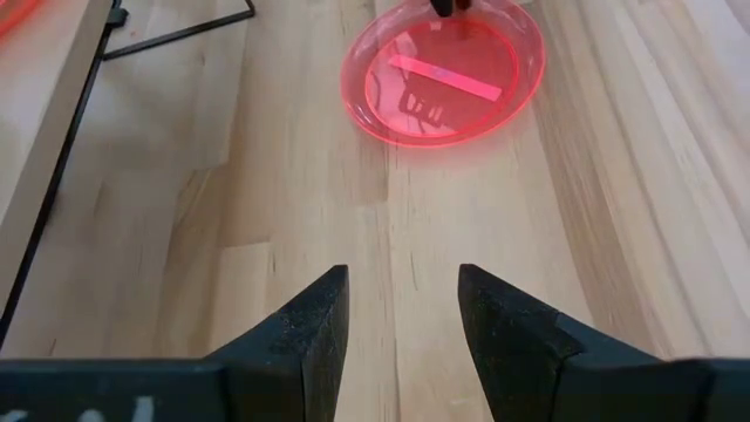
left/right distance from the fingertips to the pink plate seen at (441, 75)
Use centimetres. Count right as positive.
4.5

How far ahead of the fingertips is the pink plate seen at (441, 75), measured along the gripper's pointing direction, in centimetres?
23.4

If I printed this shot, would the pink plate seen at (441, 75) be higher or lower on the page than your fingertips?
higher

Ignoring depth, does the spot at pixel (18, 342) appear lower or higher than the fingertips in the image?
lower

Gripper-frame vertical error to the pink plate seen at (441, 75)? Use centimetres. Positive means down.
-5.3

